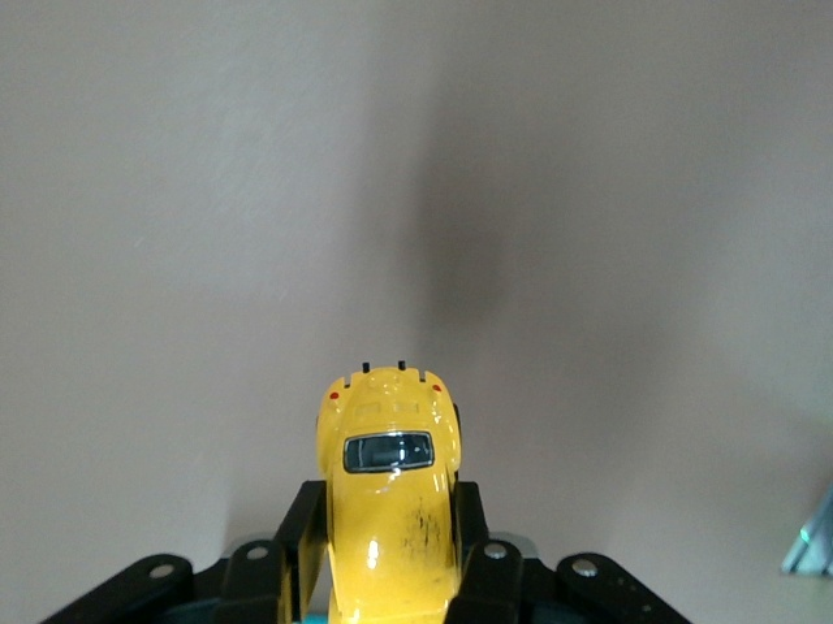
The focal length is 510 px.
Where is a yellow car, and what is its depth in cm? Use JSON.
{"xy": [388, 428], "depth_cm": 15.0}
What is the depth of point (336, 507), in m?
0.146
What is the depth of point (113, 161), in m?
0.294
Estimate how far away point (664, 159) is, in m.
0.339
